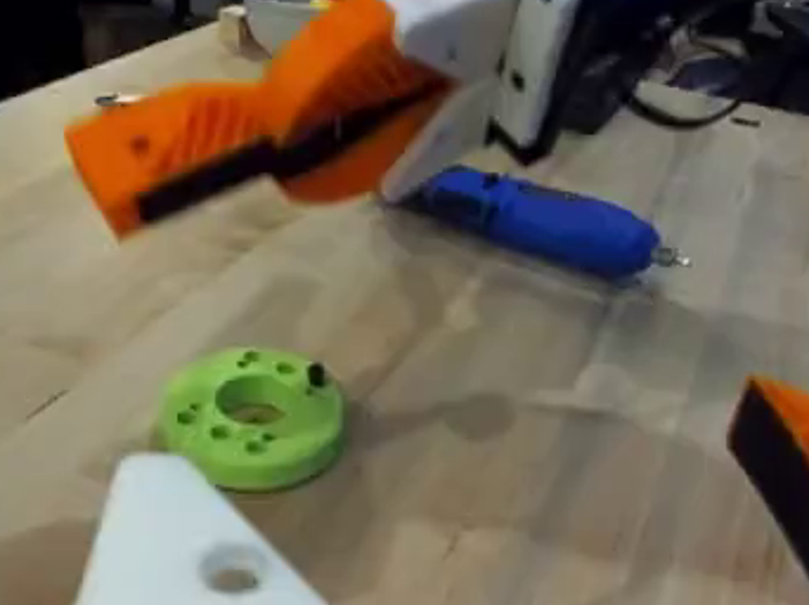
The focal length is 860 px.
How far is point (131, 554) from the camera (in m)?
0.134
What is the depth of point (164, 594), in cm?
12.7
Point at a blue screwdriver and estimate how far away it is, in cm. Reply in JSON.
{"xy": [538, 218], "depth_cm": 56.5}
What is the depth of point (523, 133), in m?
0.334
